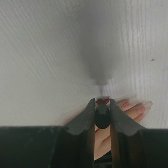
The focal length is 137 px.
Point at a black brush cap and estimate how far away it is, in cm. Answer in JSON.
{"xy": [103, 116], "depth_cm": 11.9}
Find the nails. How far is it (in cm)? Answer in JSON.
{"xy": [126, 104], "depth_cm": 17.8}
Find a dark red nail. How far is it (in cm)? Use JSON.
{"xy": [105, 100], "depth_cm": 17.8}
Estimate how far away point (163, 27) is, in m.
0.12
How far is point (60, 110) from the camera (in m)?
0.19
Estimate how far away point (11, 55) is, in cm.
13.5
